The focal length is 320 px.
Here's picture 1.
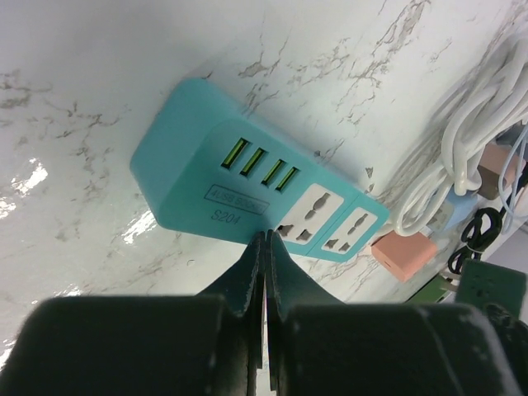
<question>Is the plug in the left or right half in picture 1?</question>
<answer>right</answer>
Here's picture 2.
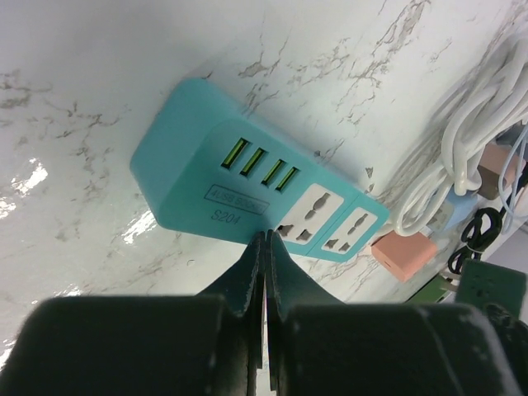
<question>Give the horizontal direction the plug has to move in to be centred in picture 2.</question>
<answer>left</answer>
